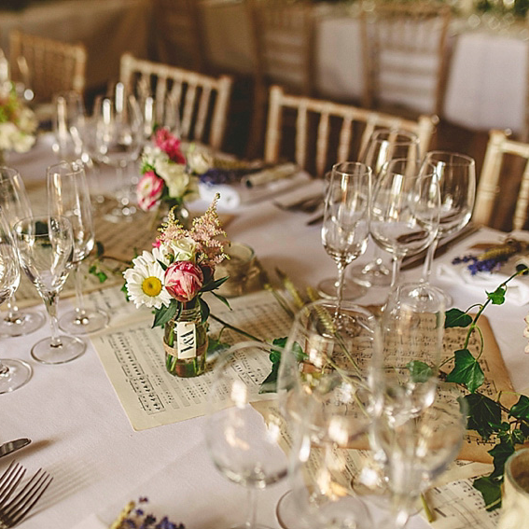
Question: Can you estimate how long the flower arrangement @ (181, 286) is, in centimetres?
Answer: 19.2

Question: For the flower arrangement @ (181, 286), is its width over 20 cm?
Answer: No.

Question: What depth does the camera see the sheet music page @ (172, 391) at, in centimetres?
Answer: 113.8

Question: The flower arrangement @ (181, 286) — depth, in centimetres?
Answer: 107.9

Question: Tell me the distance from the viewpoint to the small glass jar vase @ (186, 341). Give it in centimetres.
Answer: 113.9

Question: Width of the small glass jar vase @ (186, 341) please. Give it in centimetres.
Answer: 4.7

